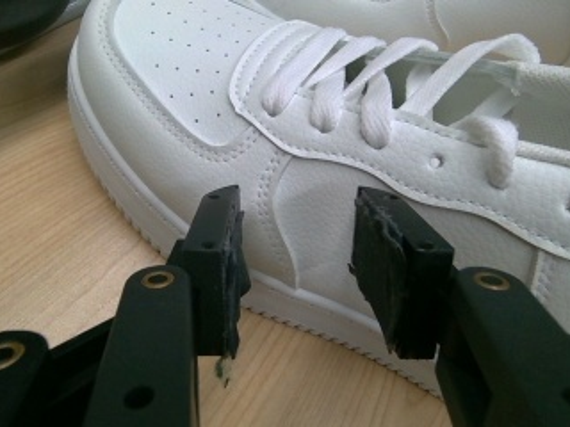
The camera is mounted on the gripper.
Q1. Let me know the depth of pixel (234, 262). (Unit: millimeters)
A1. about 86mm

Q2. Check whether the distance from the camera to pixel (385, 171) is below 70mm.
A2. no

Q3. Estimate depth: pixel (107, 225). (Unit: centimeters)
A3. about 15.3cm

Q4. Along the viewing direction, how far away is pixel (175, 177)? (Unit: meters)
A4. about 0.114m

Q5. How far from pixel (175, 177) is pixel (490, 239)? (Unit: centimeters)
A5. about 8.9cm

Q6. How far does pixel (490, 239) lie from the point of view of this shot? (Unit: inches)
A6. about 4.1in

